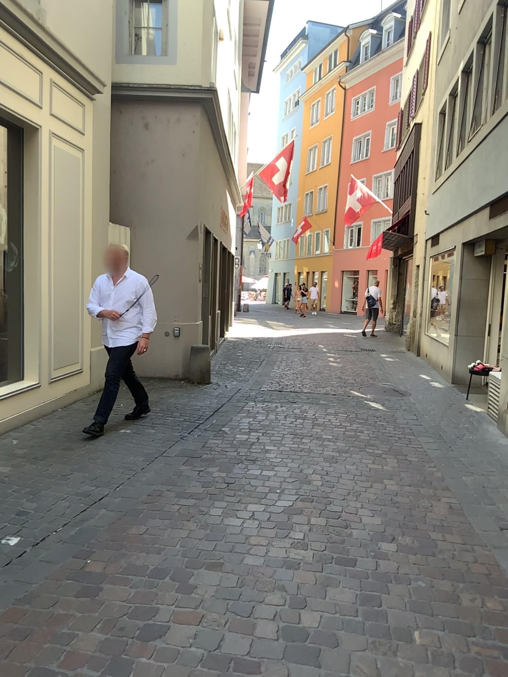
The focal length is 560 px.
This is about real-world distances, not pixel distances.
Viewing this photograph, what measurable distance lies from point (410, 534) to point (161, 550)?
1.43 m

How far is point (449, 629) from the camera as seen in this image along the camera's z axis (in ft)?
7.77

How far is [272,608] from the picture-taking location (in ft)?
8.04

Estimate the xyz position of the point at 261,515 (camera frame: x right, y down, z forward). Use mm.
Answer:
(42, 1092, 3441)

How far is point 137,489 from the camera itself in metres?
3.85

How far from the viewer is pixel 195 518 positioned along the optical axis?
338 centimetres

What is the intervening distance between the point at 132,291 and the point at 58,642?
125 inches

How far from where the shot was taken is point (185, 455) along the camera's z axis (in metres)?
4.64

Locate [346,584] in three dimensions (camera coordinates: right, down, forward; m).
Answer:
(0.43, 1.18, 2.68)

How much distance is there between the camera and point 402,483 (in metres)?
4.15

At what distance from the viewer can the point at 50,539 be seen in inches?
121

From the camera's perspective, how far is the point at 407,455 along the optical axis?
16.1 feet

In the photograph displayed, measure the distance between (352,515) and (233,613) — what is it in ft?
4.27

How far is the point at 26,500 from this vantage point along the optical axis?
358cm

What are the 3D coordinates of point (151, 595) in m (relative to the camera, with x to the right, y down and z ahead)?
(-0.47, 1.15, 2.52)
